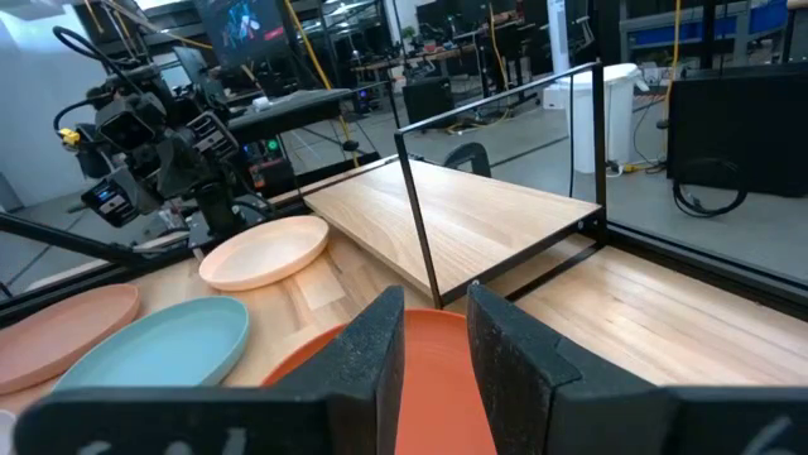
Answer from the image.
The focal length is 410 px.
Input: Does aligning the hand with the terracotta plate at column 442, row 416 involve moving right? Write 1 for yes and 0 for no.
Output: 1
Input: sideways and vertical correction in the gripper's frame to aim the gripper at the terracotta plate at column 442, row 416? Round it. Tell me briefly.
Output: Move the gripper 0.02 metres right and 0.16 metres down.
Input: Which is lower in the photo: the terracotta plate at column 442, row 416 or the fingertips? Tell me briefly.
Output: The terracotta plate at column 442, row 416 is lower in the photo.
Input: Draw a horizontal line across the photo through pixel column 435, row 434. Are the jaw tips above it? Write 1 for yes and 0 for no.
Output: 1.
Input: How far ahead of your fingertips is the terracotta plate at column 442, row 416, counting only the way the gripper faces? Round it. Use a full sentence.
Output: To be level with the terracotta plate at column 442, row 416, the gripper must still advance 0.12 metres.
